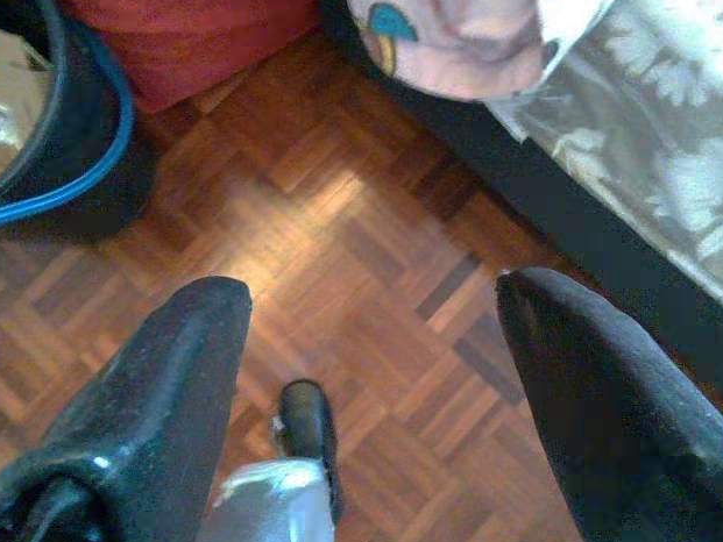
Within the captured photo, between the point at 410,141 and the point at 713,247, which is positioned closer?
the point at 713,247

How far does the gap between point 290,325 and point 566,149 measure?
414 millimetres

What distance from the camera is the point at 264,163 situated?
66.3cm

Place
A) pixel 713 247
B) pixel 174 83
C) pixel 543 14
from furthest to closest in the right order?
1. pixel 174 83
2. pixel 713 247
3. pixel 543 14

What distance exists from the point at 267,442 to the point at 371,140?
449 mm

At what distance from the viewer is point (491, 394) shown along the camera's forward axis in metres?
0.646

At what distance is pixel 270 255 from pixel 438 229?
0.240 m

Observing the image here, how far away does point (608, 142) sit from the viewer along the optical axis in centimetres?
36.1

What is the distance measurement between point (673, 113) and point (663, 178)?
6.8 centimetres

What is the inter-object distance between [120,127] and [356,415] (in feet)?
1.485

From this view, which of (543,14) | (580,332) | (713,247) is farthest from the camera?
(713,247)

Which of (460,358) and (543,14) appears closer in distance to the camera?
(543,14)

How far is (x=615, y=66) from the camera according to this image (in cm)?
29.7

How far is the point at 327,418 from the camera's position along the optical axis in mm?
624

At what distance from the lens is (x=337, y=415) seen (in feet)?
2.102

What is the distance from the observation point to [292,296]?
2.142 feet

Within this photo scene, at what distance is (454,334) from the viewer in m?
0.653

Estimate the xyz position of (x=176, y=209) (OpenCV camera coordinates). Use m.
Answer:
(-0.264, -0.087, 0.654)

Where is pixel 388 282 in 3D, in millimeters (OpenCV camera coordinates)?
(36, 16, 658)

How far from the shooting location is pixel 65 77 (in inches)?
14.15

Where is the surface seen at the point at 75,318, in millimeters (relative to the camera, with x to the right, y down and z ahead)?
(-397, 65, 637)

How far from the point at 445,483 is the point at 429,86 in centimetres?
51.7

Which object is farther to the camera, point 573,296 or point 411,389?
point 411,389
